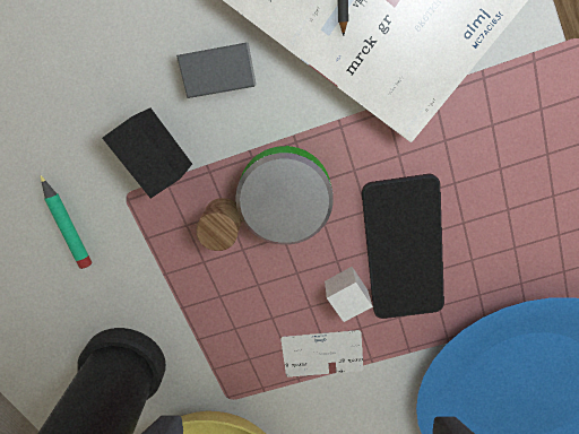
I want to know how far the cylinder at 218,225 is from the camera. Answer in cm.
approx. 38.7 cm
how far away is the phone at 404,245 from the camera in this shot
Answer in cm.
approx. 42.9 cm
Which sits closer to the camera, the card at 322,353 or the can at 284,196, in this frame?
the can
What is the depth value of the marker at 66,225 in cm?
approx. 42.3 cm
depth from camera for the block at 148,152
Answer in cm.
approx. 35.8 cm
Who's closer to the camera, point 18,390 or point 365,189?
point 365,189
